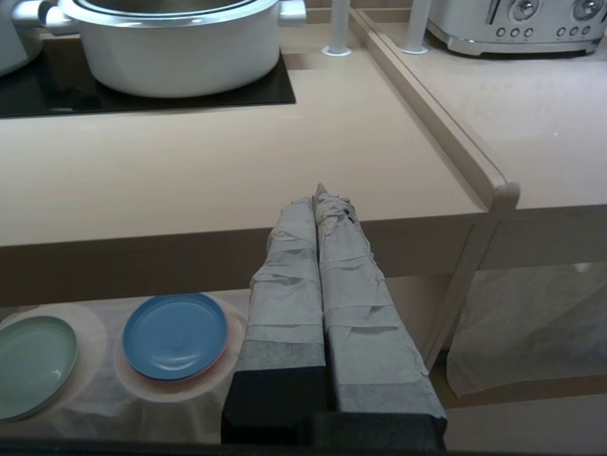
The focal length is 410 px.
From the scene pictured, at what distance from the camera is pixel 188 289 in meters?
0.429

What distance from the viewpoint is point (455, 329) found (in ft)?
2.476

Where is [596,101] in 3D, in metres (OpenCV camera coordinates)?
(0.434, -0.187, 0.620)

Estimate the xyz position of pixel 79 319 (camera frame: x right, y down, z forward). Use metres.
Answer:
(-0.436, 0.179, 0.767)

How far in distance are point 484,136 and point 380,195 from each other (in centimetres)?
20.4

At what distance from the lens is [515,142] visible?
0.524m

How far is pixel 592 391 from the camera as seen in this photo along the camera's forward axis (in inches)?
31.14

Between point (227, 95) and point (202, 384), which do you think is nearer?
point (227, 95)

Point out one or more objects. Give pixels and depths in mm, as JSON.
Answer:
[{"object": "mint green plate", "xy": [19, 368], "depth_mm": 686}, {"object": "light blue plate", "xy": [174, 335], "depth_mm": 751}]

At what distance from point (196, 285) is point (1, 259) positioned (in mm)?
184

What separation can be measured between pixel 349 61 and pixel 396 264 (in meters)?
0.434

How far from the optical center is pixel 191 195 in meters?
0.419

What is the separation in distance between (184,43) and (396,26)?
0.531 metres

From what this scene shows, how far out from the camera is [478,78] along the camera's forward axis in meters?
0.683

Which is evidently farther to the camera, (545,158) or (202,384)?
(202,384)

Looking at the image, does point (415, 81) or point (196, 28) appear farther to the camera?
point (415, 81)

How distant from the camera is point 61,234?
1.212 ft

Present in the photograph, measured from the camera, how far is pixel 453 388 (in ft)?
2.558
